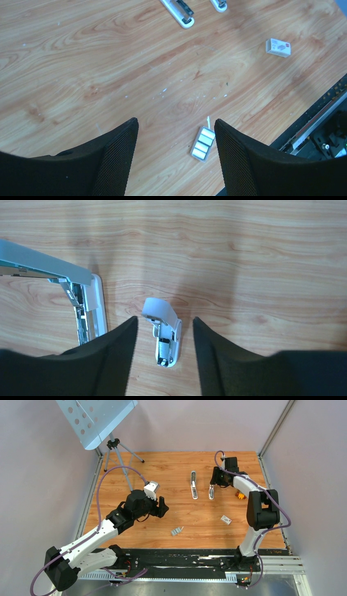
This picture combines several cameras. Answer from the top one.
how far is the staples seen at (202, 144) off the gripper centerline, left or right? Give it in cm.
right 4.7 cm
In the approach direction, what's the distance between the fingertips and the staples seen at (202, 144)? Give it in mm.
63 mm
